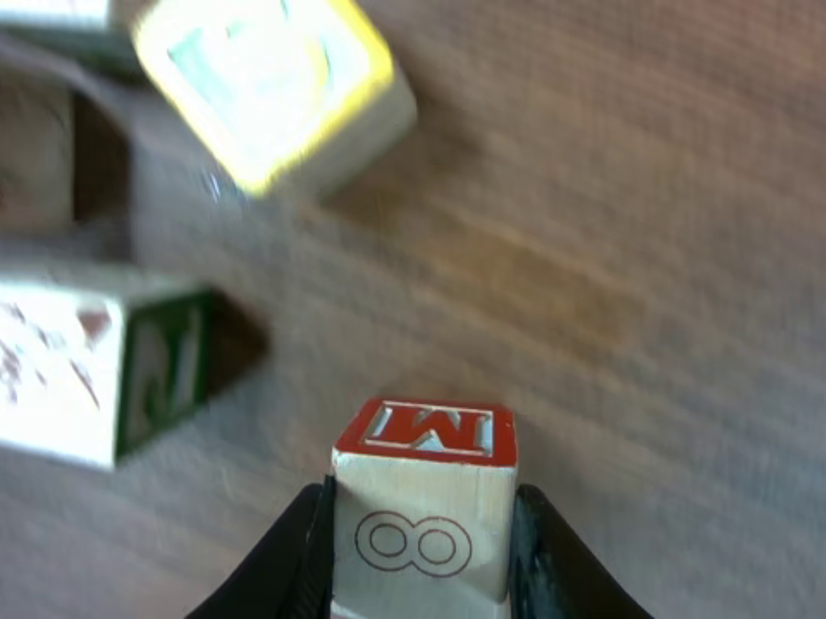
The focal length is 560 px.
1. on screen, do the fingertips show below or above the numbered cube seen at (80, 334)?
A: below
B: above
A: below
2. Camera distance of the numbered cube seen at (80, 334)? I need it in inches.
4 in
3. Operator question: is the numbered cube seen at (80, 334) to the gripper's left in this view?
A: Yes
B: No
A: Yes
